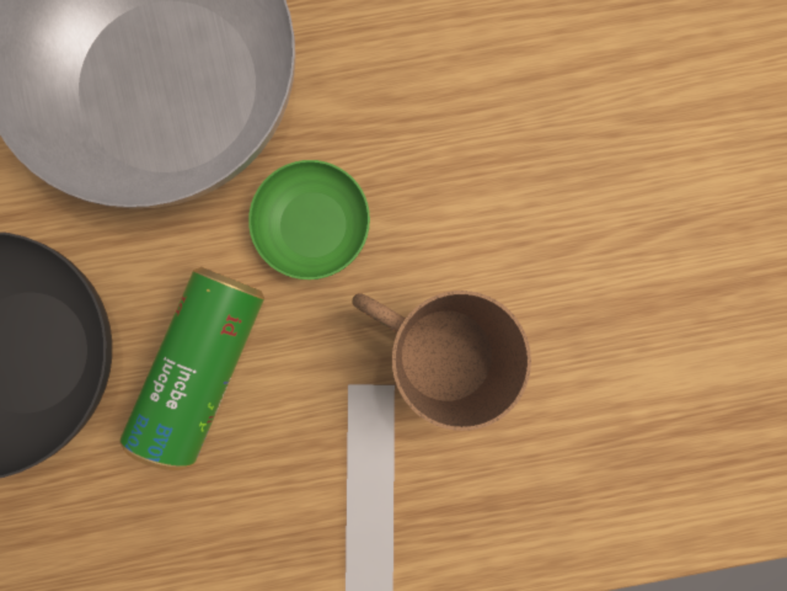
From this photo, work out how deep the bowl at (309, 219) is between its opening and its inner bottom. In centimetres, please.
2.0 cm.

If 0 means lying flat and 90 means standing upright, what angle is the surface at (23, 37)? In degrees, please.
55 deg.

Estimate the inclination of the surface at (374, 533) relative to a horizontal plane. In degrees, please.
0 deg.

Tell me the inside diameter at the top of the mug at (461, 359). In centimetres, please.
7.7 cm.

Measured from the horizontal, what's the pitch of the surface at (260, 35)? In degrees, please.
38 deg.

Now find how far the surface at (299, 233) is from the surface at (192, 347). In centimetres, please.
11.7 cm.

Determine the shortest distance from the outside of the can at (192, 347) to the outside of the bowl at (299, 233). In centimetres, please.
1.8 cm.

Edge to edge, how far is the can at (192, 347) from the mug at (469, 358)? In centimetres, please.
6.8 cm.

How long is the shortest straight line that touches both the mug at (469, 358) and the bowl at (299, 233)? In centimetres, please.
3.0 cm.

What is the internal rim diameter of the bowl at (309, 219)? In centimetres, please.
8.5 cm.

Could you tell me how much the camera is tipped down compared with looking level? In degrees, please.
86 deg.

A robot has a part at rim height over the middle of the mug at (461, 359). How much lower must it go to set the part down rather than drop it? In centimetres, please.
9.1 cm.

